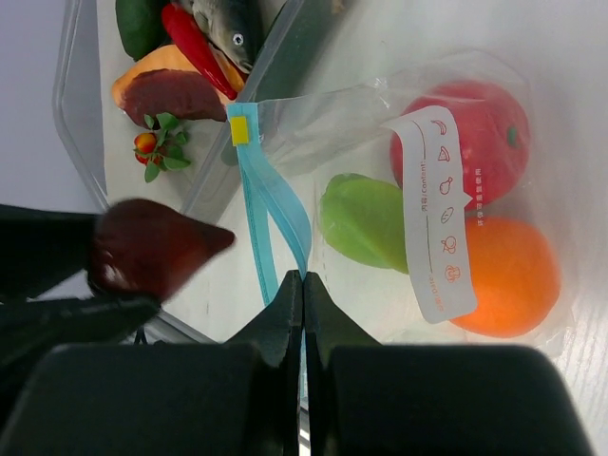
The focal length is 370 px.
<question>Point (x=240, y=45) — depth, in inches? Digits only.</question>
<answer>13.2</answer>
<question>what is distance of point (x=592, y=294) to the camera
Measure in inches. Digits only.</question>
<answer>9.2</answer>
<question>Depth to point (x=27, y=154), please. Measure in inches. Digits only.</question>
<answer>22.3</answer>
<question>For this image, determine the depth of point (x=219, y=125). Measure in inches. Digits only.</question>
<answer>16.7</answer>
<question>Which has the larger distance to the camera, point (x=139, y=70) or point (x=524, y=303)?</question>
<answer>point (x=139, y=70)</answer>
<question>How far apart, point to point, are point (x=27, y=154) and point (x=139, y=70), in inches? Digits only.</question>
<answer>10.3</answer>
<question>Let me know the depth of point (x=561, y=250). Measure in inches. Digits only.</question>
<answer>9.4</answer>
